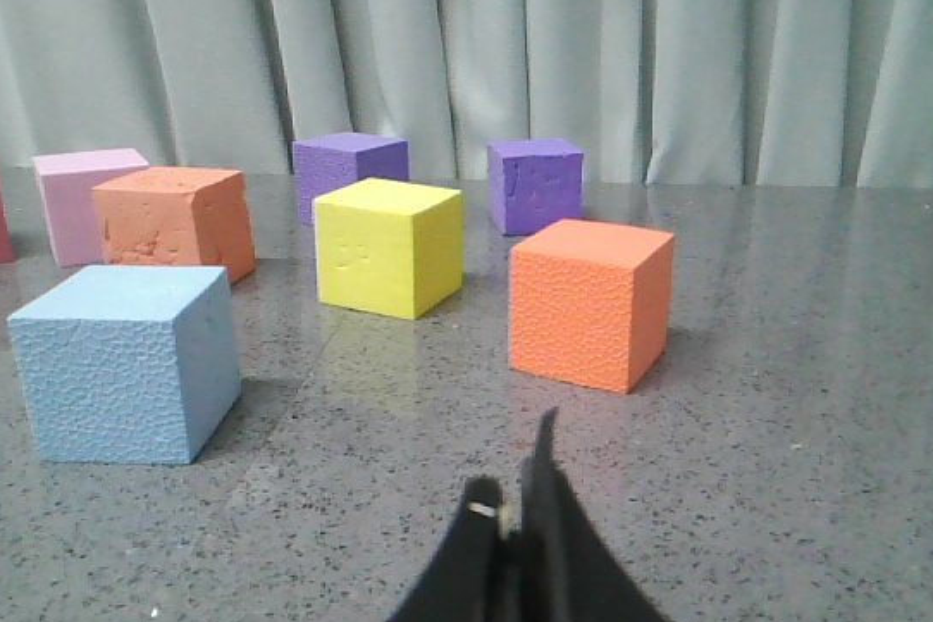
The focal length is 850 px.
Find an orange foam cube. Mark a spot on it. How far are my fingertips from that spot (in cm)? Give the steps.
Where the fingertips would meet: at (523, 540), depth ≈ 11.7 cm
Orange foam cube: at (589, 279), depth ≈ 36.6 cm
Forward = object depth − fingertip depth = 36.6 − 11.7 = 24.9 cm
Right of the fingertips ≈ 3.5 cm
Down from the fingertips ≈ -4.4 cm
Straight-line distance = √(forward² + right² + down²) = √(24.9² + 3.5² + (-4.4)²) = 25.5 cm
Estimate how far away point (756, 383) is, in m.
0.390
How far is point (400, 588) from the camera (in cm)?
25.8
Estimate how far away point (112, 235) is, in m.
0.477
